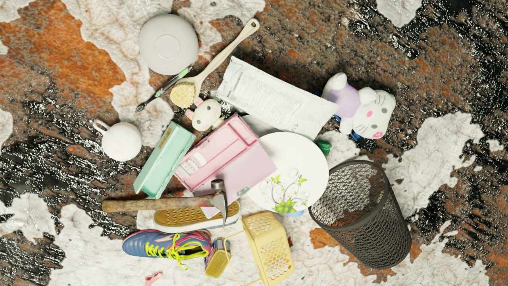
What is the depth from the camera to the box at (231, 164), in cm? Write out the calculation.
Opposite edges: (189, 190), (257, 136)
Physical size parallel to the image plane: about 21.9 cm
Size in pixels = sqrt((257 - 189)^2 + (190 - 136)^2) = 87 px
Focal length: about 360 px
Distance from the camera = focal length * physical size / size in pixels = 360 * 21.9 / 87 = 90.6 cm
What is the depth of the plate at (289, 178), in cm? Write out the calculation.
Opposite edges: (249, 190), (325, 190)
Physical size parallel to the image plane: about 19.8 cm
Size in pixels = 325 - 249 = 76 px
Distance from the camera = focal length * physical size / size in pixels = 360 * 19.8 / 76 = 93.8 cm
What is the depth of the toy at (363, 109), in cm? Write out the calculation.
Opposite edges: (322, 93), (388, 123)
Physical size parallel to the image plane: about 18.2 cm
Size in pixels = sqrt((388 - 322)^2 + (123 - 93)^2) = 72 px
Distance from the camera = focal length * physical size / size in pixels = 360 * 18.2 / 72 = 91.0 cm
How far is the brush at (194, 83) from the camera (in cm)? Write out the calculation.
Opposite edges: (253, 18), (176, 106)
Physical size parallel to the image plane: about 27.0 cm
Size in pixels = sqrt((253 - 176)^2 + (106 - 18)^2) = 117 px
Distance from the camera = focal length * physical size / size in pixels = 360 * 27.0 / 117 = 83.1 cm
